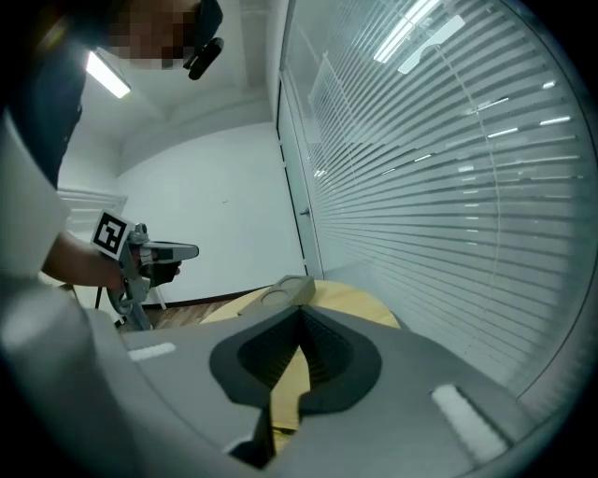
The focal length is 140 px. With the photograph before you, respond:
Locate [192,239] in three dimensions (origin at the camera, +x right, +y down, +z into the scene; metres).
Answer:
(-1.484, 0.053, 1.683)

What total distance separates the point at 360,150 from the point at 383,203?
182mm

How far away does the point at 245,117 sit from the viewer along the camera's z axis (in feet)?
5.126

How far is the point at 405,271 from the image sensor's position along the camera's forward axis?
0.313m

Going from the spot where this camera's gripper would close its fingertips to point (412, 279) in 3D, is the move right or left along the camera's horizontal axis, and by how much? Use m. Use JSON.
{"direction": "right", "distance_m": 0.289}

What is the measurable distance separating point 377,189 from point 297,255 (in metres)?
1.662

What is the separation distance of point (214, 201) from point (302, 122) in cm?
149.1

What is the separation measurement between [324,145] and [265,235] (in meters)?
1.442

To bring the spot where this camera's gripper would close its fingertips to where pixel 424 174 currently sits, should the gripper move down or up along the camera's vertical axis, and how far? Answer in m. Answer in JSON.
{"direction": "up", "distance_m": 0.175}

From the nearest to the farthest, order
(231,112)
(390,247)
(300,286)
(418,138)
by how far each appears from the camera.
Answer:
(418,138)
(390,247)
(300,286)
(231,112)

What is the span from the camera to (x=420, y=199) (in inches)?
9.41

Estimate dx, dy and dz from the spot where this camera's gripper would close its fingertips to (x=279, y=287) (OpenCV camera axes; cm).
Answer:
(-5.8, 11.4, 33.2)

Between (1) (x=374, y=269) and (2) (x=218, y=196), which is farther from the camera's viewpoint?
(2) (x=218, y=196)

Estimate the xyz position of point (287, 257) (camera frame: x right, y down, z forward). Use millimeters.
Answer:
(-176, 299, 1930)

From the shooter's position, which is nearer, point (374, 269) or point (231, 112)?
point (374, 269)

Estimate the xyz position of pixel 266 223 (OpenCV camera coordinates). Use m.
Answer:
(-0.438, -0.159, 1.823)

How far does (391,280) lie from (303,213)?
2.778ft

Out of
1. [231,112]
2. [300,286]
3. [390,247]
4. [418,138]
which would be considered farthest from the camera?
[231,112]

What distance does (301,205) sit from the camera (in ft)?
4.336

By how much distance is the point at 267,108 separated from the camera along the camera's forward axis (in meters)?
1.584

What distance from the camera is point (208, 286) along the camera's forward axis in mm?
1804

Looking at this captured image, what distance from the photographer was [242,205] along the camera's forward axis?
174.0cm

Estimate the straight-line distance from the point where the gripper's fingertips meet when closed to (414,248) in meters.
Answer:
0.325

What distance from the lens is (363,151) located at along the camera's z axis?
0.368 meters

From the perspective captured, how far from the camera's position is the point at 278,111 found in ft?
4.256

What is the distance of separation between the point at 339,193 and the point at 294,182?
92.2 centimetres

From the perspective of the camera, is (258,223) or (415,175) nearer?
(415,175)
